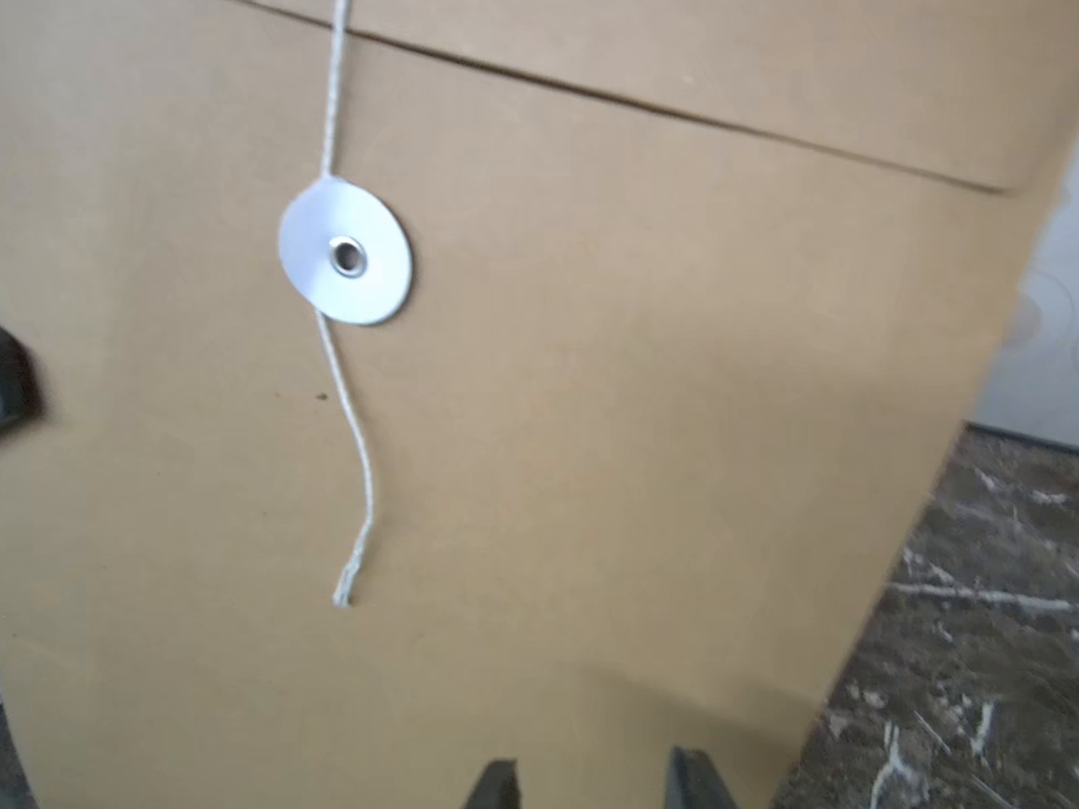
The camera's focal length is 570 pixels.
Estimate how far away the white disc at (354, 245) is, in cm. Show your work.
True size ~ 2.4 cm
Opposite edges: (304, 296), (389, 210)
Size in the image = sqrt((389 - 304)**2 + (296 - 210)**2) = 121 px
Depth = focal length * true size / size in the image = 570 * 2.4 / 121 = 11.3 cm
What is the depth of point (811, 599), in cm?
11.8
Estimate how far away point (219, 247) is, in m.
0.111
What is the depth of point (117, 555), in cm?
14.7
